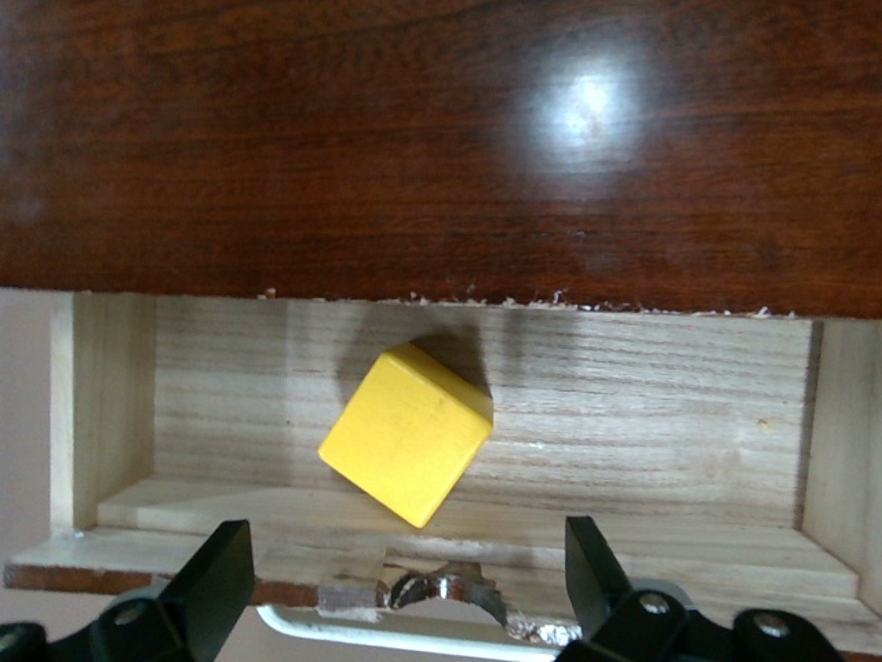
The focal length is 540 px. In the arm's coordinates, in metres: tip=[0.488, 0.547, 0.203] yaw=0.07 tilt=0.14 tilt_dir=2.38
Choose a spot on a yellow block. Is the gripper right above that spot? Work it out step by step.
Yellow block: pixel (415, 424)
Spot straight below the gripper: (423, 493)
Gap right in the picture ≈ -0.003 m
Gap up in the picture ≈ 0.025 m
Picture right, in the arm's axes = (cos(yaw), sin(yaw)) = (cos(0.07), sin(0.07)) = (0.998, 0.070)
Picture up, in the arm's axes = (-sin(yaw), cos(yaw)) = (-0.070, 0.998)
Move = gap right × picture right + gap up × picture up = -0.003 × (0.998, 0.070) + 0.025 × (-0.070, 0.998) = (-0.005, 0.025) m
Goal = tip + move = (0.488, 0.547) + (-0.005, 0.025) = (0.483, 0.572) m
Distance to move = √((-0.005)² + 0.025²) = 0.025 m
Lined up (within 0.02 m)? 0.025 ≥ 0.02, so no
